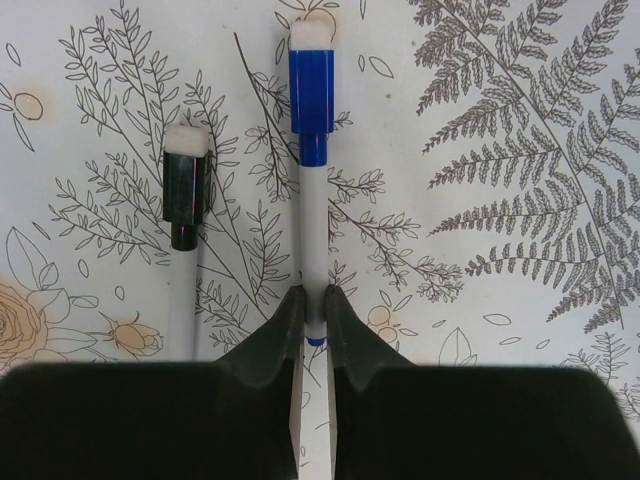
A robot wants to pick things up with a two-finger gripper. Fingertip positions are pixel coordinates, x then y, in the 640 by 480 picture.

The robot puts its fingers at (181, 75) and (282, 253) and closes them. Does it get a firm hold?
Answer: No

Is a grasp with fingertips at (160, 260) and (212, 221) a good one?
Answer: No

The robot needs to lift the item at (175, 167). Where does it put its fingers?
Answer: [[126, 213], [238, 250]]

